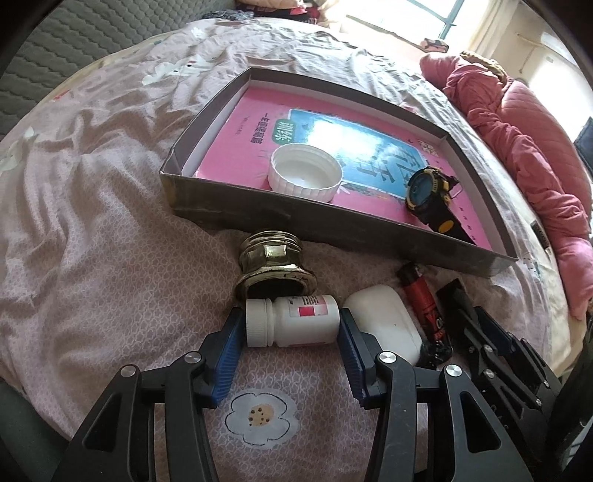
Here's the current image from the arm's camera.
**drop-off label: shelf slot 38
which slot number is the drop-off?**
slot 38

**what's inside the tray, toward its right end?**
It's a black and yellow wristwatch.

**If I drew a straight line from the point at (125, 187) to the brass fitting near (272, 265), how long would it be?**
11.9 centimetres

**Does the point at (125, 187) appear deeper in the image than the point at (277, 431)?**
yes

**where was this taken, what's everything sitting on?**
a bed with a patterned sheet

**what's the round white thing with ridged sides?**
It's a white plastic cap, lying open side up.

